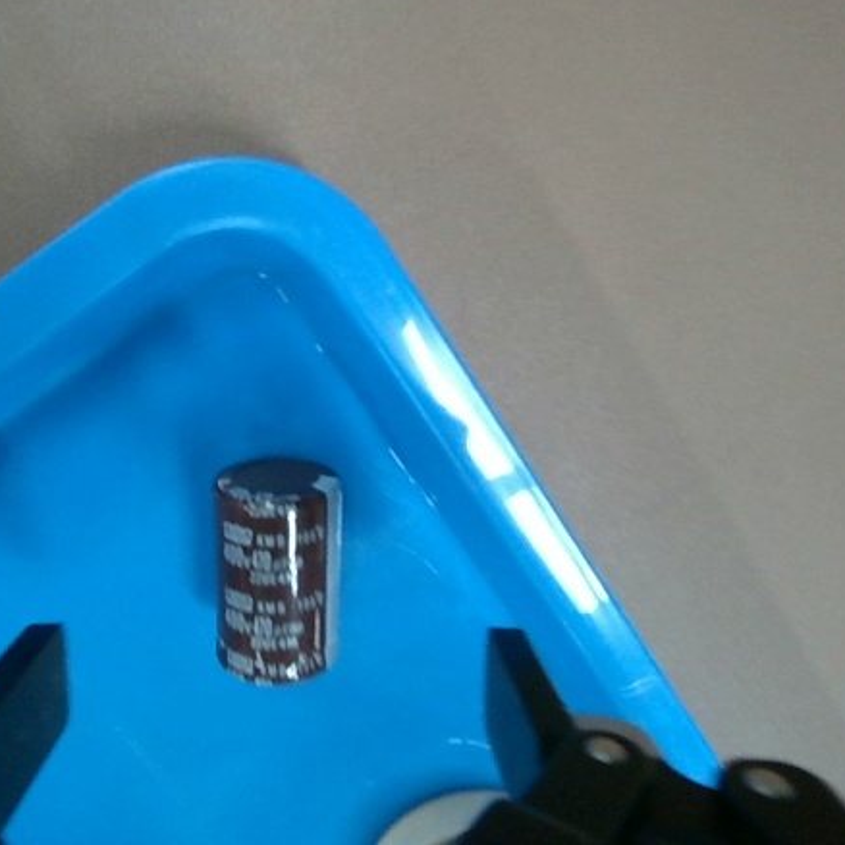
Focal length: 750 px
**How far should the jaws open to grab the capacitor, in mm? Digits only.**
28

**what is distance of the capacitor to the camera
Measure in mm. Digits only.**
166

